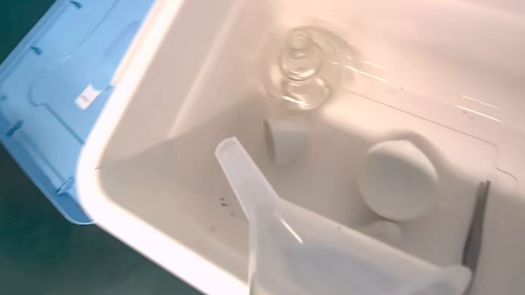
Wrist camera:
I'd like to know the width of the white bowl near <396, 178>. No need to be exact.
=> 7cm
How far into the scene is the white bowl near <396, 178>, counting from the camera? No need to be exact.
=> 32cm
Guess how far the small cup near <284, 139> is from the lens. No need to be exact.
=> 33cm
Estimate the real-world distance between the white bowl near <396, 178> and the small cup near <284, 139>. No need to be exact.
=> 10cm
